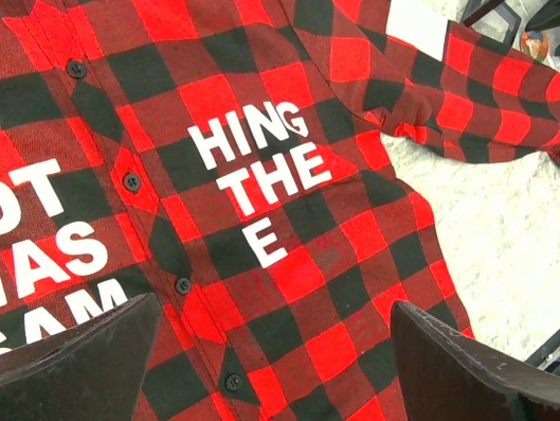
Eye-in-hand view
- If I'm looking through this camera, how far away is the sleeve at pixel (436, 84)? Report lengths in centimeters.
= 42.8
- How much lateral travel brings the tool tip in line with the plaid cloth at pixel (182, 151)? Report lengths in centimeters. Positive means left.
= +7.8
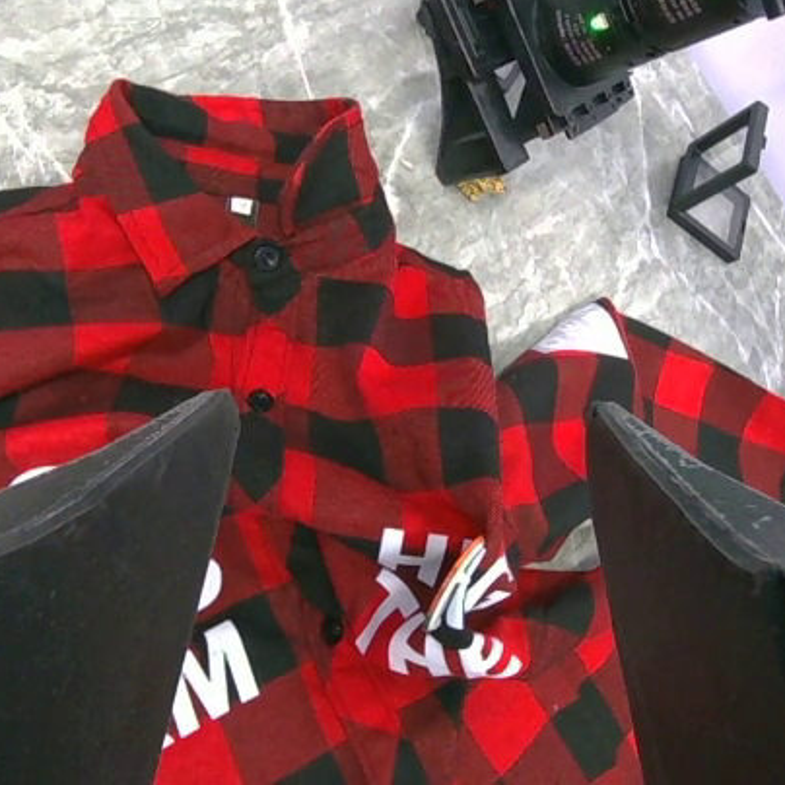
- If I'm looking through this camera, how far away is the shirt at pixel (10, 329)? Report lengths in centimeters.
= 30.7
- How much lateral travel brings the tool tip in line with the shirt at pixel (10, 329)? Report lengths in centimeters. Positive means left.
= +16.9
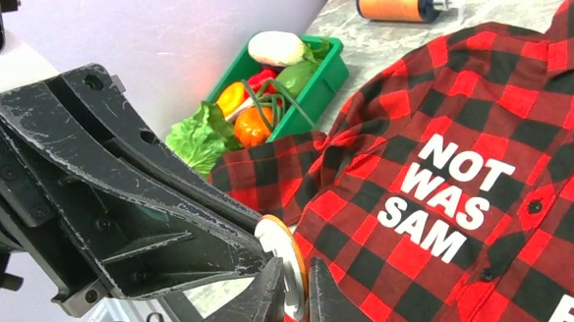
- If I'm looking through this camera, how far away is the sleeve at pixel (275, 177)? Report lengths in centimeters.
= 57.3
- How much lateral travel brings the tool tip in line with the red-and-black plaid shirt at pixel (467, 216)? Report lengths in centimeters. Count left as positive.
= -17.2
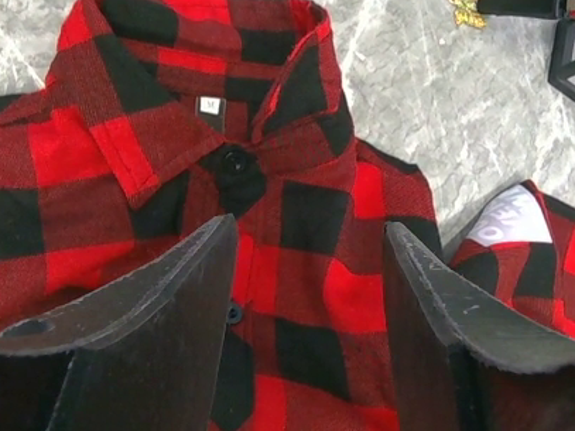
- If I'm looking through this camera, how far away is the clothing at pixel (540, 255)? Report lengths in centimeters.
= 36.2
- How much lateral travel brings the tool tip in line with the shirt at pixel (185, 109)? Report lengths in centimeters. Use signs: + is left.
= +6.8
